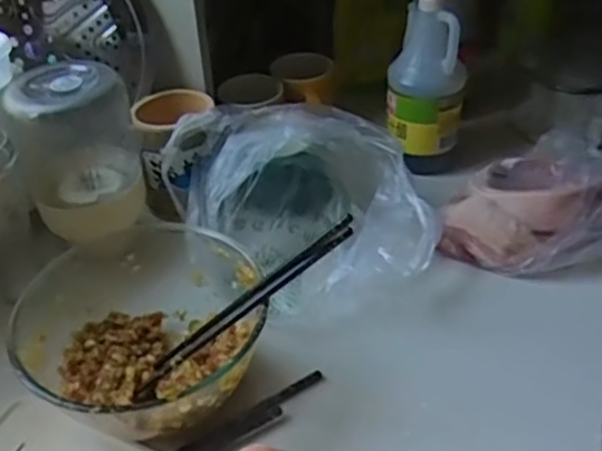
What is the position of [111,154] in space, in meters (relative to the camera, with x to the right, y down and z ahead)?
(-0.196, -0.073, 0.688)

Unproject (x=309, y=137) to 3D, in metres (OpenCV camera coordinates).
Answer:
(0.009, -0.090, 0.691)

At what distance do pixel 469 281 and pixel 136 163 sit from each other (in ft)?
1.19

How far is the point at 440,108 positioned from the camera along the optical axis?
771 millimetres

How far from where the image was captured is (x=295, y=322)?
0.62 meters

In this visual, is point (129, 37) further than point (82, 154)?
Yes

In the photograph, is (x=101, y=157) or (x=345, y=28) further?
(x=345, y=28)

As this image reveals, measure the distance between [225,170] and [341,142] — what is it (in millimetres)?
131

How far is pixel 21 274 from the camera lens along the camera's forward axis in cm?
67.1

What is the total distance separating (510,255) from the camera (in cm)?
66.8

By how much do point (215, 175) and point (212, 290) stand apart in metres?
0.12

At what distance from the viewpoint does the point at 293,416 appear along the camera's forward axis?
0.57 m

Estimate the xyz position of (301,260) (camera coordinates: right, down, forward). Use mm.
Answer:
(0, 27, 515)

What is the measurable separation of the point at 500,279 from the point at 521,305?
0.101 feet

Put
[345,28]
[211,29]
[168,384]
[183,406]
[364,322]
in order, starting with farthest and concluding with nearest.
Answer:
[345,28] → [211,29] → [364,322] → [168,384] → [183,406]

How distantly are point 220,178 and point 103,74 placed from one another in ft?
0.49

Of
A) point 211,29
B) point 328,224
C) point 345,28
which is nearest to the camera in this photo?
point 328,224

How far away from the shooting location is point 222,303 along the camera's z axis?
0.61 meters

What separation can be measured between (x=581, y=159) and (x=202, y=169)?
411mm

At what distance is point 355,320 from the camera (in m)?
0.63

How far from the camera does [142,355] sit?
58.0 cm

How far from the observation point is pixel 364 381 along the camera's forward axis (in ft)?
1.99
